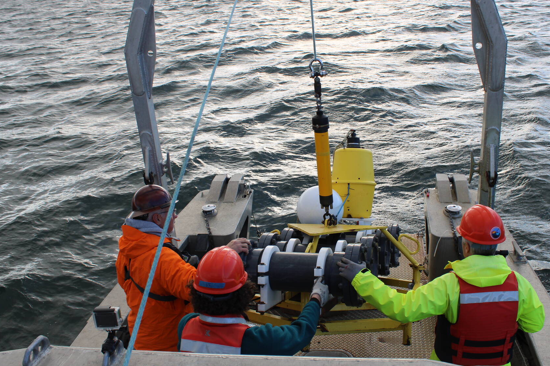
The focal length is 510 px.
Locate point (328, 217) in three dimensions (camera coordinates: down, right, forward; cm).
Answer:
(29, 45, 430)

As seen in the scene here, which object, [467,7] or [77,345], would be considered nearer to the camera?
[77,345]

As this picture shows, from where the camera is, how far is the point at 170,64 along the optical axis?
19680 millimetres

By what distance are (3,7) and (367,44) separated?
4413 cm

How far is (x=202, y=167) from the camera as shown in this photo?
413 inches

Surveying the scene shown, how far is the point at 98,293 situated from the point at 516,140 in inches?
345

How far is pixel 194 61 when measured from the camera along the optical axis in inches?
781

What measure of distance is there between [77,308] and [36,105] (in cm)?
1101

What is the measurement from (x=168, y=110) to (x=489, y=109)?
11.2 metres

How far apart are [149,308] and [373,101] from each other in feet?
37.6

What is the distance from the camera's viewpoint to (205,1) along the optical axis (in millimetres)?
38459

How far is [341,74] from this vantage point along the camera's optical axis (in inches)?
648

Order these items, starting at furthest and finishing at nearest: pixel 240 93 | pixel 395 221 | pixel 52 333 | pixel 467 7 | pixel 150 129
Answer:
pixel 467 7 → pixel 240 93 → pixel 395 221 → pixel 52 333 → pixel 150 129

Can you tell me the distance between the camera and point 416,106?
13.1 m

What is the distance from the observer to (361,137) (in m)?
11.4

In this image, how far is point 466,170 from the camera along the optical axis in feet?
31.1

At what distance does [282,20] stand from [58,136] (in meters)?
18.6

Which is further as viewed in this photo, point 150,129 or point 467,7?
point 467,7

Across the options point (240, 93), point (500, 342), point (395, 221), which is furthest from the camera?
point (240, 93)

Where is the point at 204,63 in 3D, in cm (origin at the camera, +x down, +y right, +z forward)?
(-460, -271, 1949)

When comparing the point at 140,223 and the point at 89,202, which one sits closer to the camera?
the point at 140,223

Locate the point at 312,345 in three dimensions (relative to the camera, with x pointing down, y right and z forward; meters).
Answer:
(1.41, 0.33, 4.43)

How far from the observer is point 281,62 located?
18.7 meters
